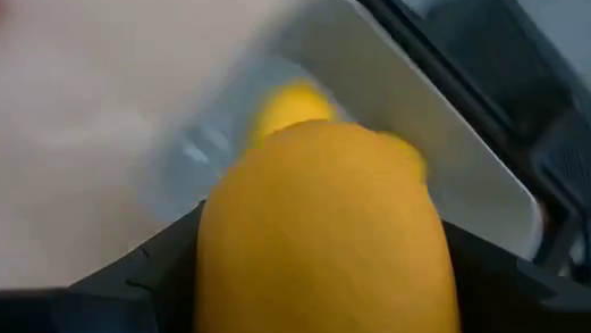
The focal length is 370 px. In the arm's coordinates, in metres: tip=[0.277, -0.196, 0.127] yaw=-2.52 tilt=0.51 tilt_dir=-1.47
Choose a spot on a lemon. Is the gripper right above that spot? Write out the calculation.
Lemon: at (324, 238)
Spot straight below the gripper: (320, 217)
Gap right in the picture ≈ -0.016 m
Gap up in the picture ≈ 0.000 m
Picture right, in the arm's axes = (cos(yaw), sin(yaw)) = (cos(-2.52), sin(-2.52)) = (-0.813, -0.582)
Picture up, in the arm's axes = (-sin(yaw), cos(yaw)) = (0.582, -0.813)
Move = gap right * picture right + gap up * picture up = -0.016 * (-0.813, -0.582) + 0.000 * (0.582, -0.813) = (0.013, 0.009) m
Goal = tip + move = (0.277, -0.196) + (0.013, 0.009) = (0.290, -0.187) m
Length of the move = sqrt(0.013^2 + 0.009^2) = 0.016 m
Lined up (within 0.02 m)? 0.016 < 0.02, so yes
